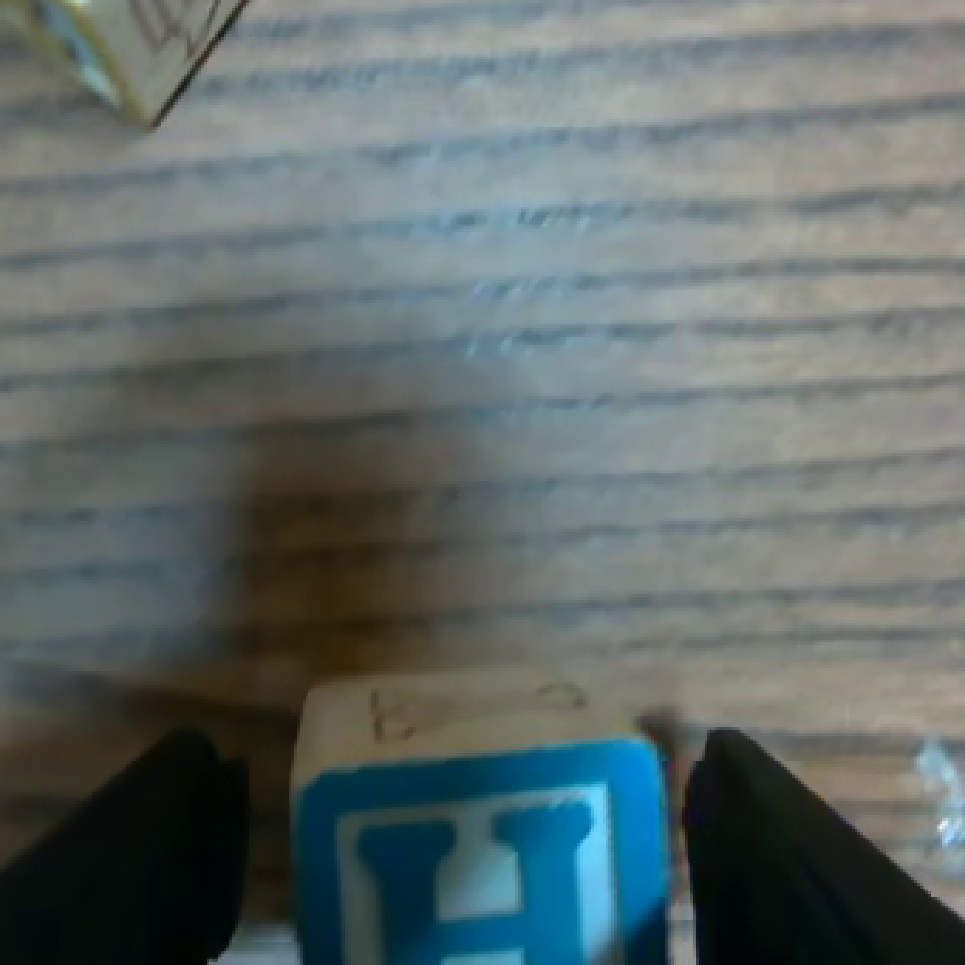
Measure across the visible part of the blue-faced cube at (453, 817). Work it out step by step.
True span: about 3.1 cm
Edges: (295, 817), (666, 817)
Span in the image = 666 - 295 = 371 px
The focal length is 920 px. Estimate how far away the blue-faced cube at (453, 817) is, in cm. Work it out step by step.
Depth = focal length * true span / span in the image = 920 * 3.1 / 371 = 7.7 cm
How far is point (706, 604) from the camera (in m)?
0.106
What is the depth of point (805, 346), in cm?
10.7
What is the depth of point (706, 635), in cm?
10.6
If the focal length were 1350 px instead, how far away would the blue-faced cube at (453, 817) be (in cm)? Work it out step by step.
Depth = focal length * true span / span in the image = 1350 * 3.1 / 371 = 11.3 cm
